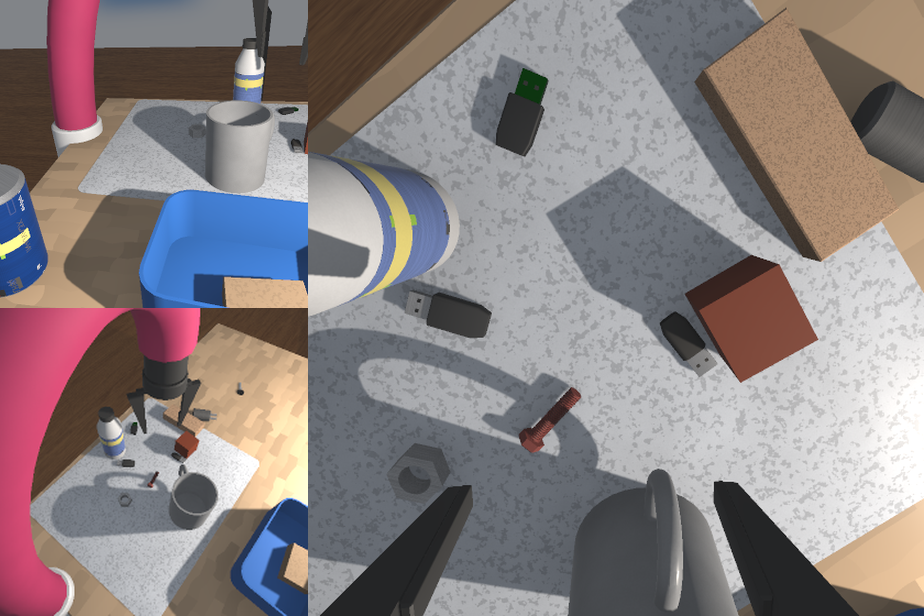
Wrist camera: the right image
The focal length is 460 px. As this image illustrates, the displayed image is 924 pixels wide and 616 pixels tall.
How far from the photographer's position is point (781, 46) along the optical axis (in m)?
0.195

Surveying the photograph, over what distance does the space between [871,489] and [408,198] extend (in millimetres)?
284

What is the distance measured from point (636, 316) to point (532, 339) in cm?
5.6

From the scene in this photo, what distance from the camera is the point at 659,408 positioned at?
0.253 metres

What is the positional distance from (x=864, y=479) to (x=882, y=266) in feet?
0.403

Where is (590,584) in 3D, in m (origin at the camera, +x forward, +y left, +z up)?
(0.212, 0.012, -0.126)

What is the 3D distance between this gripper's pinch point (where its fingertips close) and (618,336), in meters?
0.130

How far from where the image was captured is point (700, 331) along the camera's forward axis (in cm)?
24.4

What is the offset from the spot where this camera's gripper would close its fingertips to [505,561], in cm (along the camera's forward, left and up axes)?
(15.4, 5.9, -10.2)

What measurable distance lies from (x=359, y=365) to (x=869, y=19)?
30.2 cm

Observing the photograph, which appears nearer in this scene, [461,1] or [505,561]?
[461,1]

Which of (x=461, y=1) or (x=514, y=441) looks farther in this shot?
(x=514, y=441)

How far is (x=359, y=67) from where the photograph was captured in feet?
3.502

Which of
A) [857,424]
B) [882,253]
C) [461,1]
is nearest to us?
[461,1]

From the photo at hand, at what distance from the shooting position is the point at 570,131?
22.2 centimetres

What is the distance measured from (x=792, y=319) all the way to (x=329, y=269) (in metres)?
0.175

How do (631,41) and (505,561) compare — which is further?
(505,561)

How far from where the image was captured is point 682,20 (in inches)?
8.35

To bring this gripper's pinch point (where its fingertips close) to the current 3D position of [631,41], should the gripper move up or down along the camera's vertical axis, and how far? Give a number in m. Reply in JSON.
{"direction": "up", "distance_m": 0.169}

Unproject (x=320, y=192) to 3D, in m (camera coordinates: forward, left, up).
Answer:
(0.129, 0.082, 0.032)

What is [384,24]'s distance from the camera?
1049 millimetres

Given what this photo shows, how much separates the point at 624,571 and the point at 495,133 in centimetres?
21.0

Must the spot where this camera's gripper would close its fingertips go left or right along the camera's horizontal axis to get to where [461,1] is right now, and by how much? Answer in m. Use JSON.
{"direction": "left", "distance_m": 0.064}

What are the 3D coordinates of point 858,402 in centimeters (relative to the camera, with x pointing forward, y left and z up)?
(25.5, -13.3, -5.2)

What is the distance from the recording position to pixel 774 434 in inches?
10.16

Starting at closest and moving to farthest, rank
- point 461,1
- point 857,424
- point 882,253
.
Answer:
1. point 461,1
2. point 882,253
3. point 857,424

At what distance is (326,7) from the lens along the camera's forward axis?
1.039m
